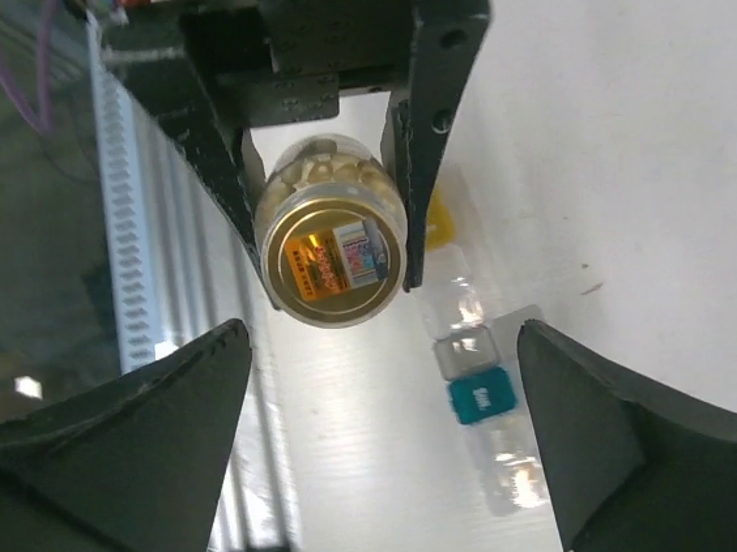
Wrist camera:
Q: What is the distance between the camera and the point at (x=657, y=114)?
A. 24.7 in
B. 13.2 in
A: B
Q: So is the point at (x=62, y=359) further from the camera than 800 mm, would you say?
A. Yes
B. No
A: B
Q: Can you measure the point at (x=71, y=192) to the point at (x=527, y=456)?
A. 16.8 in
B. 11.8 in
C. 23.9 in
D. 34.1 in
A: A
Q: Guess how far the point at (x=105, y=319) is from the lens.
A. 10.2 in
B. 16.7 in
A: B
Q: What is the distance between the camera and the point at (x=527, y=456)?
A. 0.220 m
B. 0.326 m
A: B
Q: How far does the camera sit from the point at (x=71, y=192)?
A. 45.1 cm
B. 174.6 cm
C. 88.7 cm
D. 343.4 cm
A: A
